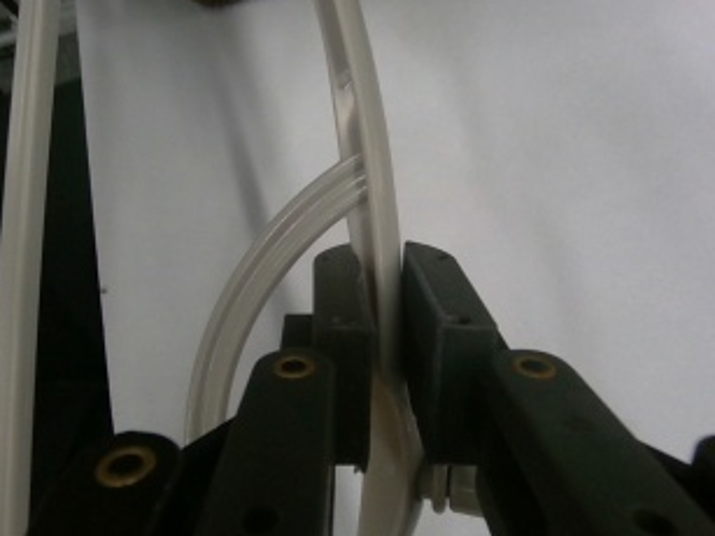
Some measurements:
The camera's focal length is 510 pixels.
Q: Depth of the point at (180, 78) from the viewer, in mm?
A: 255 mm
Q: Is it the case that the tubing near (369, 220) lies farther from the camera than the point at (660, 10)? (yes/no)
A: No
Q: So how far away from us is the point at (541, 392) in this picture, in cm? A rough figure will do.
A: 7 cm
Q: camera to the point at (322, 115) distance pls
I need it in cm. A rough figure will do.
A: 24 cm
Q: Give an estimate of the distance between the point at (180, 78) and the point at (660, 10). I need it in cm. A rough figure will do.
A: 24 cm
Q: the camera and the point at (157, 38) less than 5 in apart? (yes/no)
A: No
